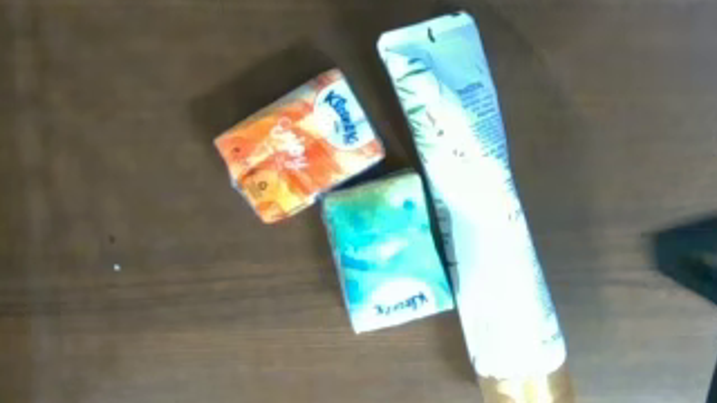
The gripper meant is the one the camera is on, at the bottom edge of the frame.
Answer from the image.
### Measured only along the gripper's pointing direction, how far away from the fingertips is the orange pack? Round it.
~26 centimeters

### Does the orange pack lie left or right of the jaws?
Left

